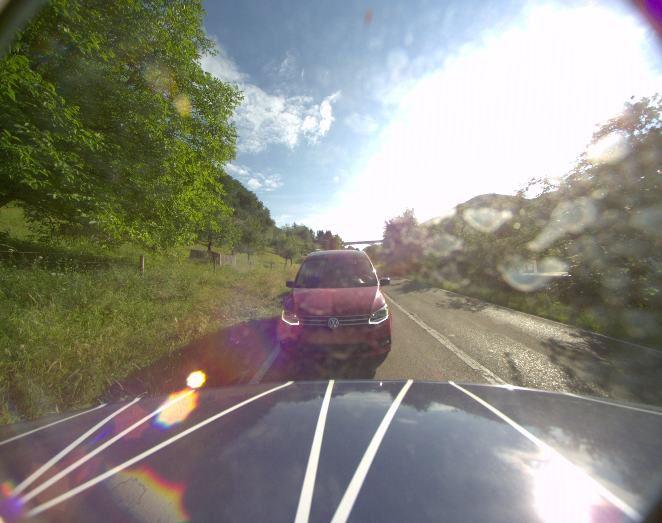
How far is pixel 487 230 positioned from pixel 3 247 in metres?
26.0

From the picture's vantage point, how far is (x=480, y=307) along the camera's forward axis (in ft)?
24.9

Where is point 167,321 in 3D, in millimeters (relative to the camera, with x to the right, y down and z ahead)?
(-3600, 1245, 5079)

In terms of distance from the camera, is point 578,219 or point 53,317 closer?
point 53,317

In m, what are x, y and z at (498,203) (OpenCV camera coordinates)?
(12.30, -4.47, 17.20)

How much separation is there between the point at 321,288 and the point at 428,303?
16.9 feet

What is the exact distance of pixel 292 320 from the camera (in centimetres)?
325

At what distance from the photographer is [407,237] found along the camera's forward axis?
27347mm

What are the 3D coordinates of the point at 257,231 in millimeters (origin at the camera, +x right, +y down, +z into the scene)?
(-8202, -3564, 25415)

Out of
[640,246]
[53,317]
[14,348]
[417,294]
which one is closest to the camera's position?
[14,348]

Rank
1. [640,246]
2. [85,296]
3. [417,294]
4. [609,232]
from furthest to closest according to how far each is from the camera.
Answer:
[417,294] → [609,232] → [640,246] → [85,296]

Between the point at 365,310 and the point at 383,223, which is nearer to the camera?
the point at 365,310

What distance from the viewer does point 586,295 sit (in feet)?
21.9

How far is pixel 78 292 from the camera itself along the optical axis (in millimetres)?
4962

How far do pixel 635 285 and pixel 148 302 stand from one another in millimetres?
12772

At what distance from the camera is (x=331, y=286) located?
5107 millimetres

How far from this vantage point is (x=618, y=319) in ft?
19.6

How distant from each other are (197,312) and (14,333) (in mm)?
2814

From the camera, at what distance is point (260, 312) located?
7.33 metres

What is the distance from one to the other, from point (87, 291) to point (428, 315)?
8.52m

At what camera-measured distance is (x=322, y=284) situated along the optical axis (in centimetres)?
499

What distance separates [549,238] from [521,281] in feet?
11.2

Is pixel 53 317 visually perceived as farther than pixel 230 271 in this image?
No
